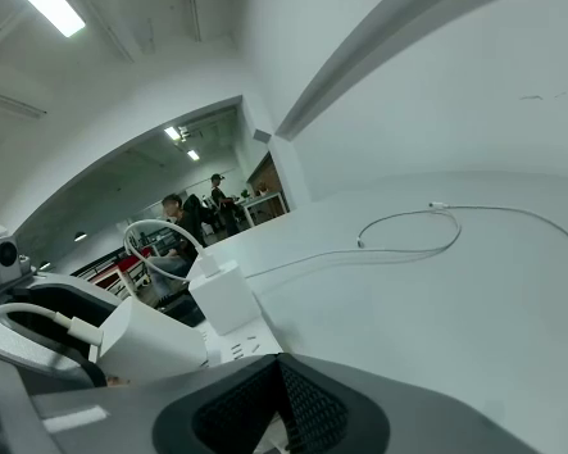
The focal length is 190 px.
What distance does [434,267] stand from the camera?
184mm

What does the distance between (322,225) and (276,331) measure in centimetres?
35.2

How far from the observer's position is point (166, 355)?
0.09 meters

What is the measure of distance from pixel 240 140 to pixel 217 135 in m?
0.69

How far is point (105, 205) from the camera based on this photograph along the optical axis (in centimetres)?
403.3

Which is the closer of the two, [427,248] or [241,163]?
[427,248]

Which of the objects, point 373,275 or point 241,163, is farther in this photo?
point 241,163

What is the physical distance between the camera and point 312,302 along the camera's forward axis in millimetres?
206

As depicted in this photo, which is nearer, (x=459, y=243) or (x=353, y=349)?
(x=353, y=349)

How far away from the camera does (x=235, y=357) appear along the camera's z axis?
0.12 metres

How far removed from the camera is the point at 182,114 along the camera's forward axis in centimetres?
216.2

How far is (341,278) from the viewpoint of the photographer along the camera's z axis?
0.23 metres

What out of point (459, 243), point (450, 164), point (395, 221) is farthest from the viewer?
point (450, 164)

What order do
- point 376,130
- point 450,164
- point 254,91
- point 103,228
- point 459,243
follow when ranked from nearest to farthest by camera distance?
1. point 459,243
2. point 450,164
3. point 376,130
4. point 254,91
5. point 103,228

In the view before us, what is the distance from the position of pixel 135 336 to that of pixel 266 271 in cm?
26.2

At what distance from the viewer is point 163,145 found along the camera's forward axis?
14.490ft

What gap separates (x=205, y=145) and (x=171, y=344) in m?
5.62

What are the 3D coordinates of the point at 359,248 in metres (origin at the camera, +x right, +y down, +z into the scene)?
(0.121, 0.032, 0.294)

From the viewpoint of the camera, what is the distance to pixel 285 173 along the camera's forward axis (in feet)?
8.25

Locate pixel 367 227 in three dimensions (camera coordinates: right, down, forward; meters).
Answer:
(0.167, -0.002, 0.370)

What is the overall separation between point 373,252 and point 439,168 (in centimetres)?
81.9

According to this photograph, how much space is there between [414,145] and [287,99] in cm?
127.8

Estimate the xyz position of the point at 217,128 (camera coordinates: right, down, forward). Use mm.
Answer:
(-1744, -2658, 4849)
